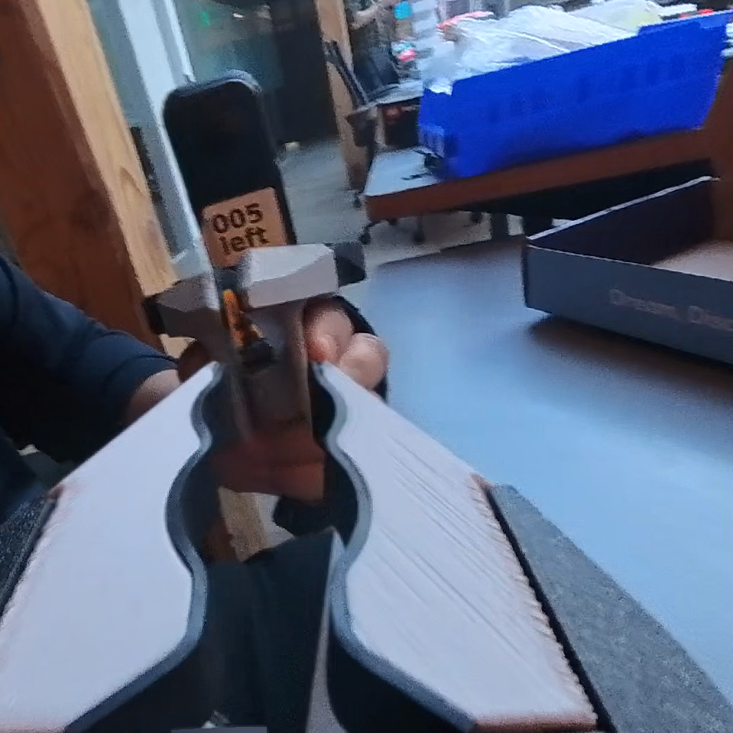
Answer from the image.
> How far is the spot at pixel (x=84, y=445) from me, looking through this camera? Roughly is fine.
43 centimeters
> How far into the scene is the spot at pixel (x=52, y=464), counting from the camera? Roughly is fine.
43 centimeters
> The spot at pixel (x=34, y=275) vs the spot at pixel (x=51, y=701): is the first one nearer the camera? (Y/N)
N
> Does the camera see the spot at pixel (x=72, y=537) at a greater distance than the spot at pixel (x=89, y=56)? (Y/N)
N
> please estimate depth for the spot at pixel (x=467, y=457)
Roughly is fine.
40 centimeters
